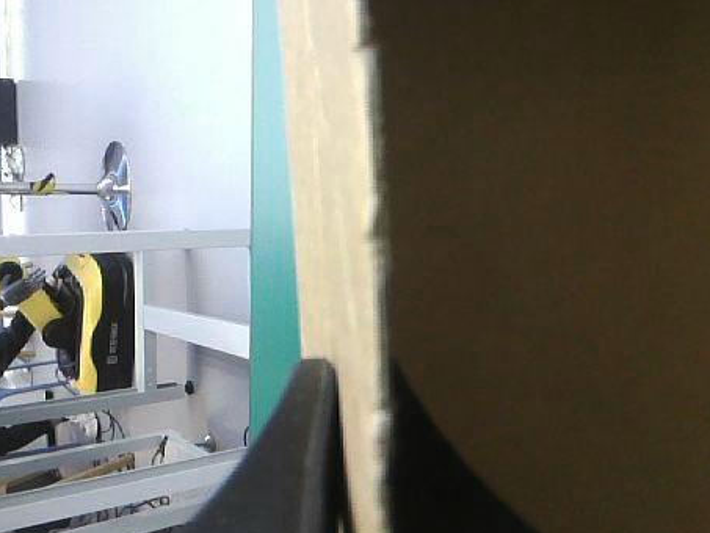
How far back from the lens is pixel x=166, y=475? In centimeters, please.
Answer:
161.6
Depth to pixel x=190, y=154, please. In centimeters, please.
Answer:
253.2
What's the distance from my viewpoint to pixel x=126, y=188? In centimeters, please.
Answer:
297.0
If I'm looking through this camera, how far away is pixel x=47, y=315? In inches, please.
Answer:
104.8
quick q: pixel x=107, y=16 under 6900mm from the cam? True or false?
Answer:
True.
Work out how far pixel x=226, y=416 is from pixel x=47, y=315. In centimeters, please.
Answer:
78.9
